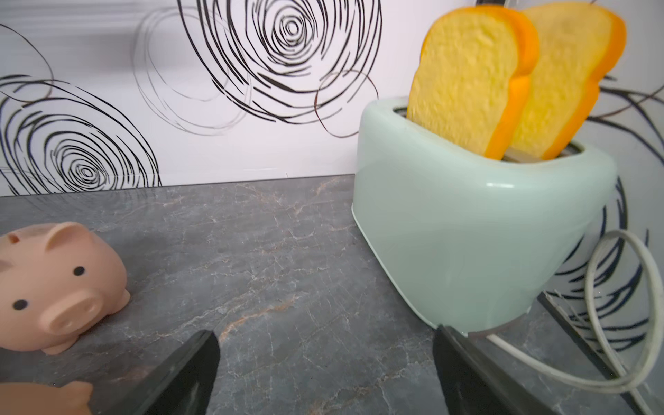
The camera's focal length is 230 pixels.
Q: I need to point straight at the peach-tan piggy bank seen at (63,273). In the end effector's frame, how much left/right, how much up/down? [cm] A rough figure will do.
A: 23 left, 5 down
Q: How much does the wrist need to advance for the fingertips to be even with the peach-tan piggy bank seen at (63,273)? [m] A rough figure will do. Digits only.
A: 0.09
